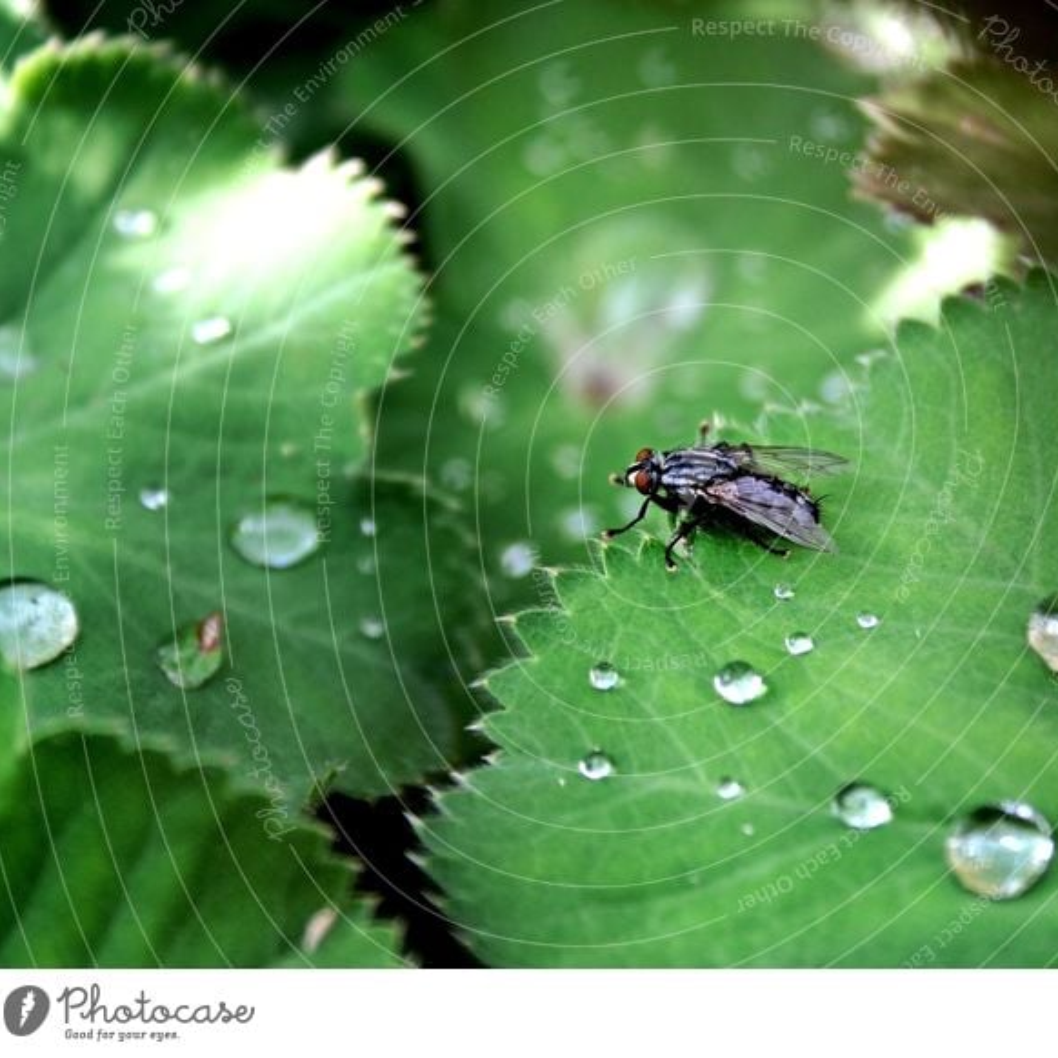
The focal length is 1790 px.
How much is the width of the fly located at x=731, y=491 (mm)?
4
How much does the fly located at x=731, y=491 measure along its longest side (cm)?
1
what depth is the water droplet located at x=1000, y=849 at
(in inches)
4
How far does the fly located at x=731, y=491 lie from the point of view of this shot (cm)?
9
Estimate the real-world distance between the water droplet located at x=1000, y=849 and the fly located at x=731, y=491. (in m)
0.02
